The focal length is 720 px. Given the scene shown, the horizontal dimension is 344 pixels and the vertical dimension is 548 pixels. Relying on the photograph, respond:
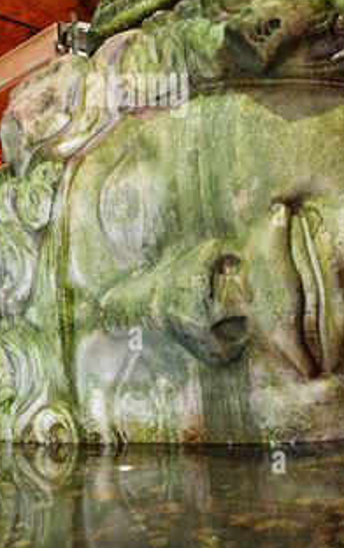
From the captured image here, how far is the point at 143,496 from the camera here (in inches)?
51.1

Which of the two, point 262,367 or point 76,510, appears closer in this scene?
point 76,510

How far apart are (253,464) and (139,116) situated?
89cm

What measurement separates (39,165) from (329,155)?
2.68 ft

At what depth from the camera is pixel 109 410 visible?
1759mm

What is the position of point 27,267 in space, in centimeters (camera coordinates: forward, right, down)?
(197, -39, -2)

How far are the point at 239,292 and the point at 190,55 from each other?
1.91ft

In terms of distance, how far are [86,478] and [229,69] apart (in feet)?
3.02

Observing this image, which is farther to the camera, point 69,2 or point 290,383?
point 69,2

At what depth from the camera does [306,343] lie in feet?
5.04

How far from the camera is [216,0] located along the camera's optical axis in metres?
1.70

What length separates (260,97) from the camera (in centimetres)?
163

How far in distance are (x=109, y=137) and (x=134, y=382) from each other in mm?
618

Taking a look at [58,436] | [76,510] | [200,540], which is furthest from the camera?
[58,436]

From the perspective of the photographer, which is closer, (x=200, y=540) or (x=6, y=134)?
(x=200, y=540)

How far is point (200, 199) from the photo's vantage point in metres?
1.66

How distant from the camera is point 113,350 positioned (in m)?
1.76

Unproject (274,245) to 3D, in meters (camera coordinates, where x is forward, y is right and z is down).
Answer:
(1.53, 0.21, -0.06)

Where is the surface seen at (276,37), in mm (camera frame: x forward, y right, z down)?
(1548, 233, -521)

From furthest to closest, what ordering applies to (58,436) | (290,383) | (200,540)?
(58,436) → (290,383) → (200,540)

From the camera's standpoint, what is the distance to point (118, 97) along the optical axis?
1871 mm

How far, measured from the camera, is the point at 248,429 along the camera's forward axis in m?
1.60

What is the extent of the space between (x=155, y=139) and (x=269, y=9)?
42 cm
